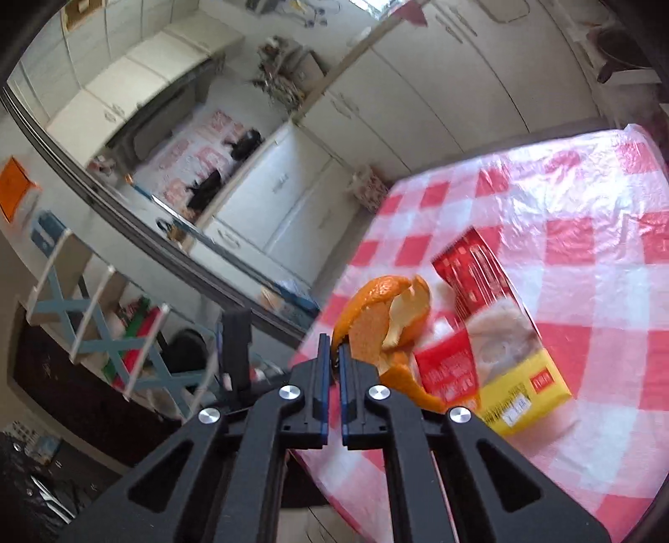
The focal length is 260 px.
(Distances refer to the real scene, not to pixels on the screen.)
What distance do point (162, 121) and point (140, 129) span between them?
0.23 meters

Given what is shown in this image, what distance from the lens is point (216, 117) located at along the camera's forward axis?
159.5cm

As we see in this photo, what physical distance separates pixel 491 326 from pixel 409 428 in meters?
0.16

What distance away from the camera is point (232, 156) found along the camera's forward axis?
60.04 inches

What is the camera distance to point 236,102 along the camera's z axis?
5.438 ft

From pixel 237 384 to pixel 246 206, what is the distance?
4.007 feet

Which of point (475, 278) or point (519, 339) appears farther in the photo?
point (475, 278)

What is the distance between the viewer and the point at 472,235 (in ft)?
0.81

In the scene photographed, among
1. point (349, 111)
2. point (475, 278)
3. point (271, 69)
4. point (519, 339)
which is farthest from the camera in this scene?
point (271, 69)

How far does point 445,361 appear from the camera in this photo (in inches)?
7.52

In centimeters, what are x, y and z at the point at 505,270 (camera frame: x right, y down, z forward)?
(16.8, -1.0, 21.3)

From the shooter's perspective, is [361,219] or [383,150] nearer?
[383,150]

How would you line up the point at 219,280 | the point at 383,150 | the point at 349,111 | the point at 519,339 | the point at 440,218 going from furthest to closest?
1. the point at 383,150
2. the point at 349,111
3. the point at 219,280
4. the point at 440,218
5. the point at 519,339

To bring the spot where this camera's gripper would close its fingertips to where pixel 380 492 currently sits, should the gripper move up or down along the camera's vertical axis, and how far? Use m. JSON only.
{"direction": "down", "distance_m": 0.151}

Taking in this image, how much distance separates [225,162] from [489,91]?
1.74 meters

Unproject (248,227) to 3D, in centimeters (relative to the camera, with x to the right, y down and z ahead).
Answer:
(-44.6, -27.2, 127.1)

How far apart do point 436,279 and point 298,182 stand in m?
1.30

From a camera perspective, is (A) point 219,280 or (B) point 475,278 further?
(A) point 219,280

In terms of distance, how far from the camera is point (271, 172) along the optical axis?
4.338ft

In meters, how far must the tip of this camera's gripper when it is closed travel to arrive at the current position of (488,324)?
0.13

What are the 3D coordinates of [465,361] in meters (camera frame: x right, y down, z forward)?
(0.105, 0.065, 0.179)

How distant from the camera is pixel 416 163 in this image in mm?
1263

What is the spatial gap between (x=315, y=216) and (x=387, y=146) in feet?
1.90

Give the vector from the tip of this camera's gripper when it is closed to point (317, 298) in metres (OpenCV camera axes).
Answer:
(-0.095, 0.069, 1.351)

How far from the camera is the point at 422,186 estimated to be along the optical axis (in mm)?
418

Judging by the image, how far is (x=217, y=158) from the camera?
64.10 inches

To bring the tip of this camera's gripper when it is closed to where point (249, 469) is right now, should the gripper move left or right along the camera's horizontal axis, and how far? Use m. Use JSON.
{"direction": "left", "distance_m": 0.022}
